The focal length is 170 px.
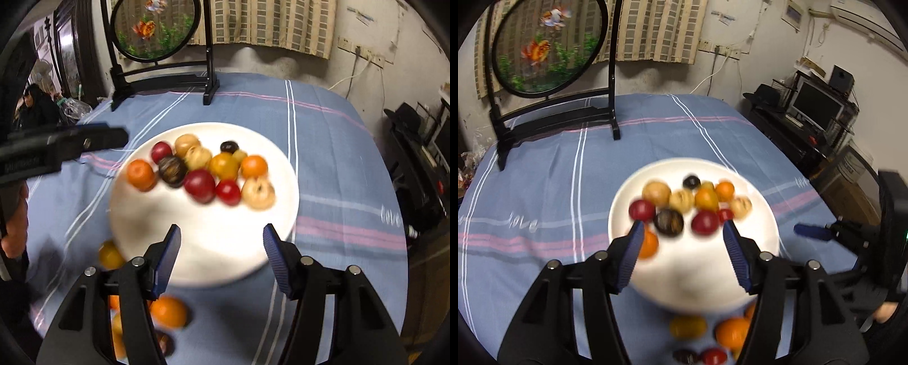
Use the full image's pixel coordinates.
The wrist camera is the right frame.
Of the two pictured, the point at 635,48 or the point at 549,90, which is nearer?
the point at 549,90

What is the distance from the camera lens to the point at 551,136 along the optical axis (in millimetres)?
352

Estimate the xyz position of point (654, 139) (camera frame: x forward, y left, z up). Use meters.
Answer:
(0.399, 0.067, 0.093)

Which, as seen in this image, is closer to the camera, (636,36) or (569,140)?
(569,140)

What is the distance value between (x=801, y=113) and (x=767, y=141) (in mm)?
1062

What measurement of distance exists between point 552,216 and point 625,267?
233 millimetres

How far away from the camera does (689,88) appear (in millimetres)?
1070

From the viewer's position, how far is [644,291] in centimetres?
15.5

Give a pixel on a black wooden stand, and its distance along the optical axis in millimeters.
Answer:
(556,122), 339 millimeters

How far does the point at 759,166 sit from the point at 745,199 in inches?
5.99

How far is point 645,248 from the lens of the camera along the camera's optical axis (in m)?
0.188

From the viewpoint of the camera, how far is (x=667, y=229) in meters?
0.218

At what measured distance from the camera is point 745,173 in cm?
36.0

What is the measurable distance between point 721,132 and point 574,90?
0.916 m

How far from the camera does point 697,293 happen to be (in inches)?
7.19

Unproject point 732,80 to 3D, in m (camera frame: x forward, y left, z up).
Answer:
(1.114, -0.377, 0.735)

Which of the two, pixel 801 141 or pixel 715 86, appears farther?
pixel 715 86

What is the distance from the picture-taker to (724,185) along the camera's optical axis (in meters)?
0.282
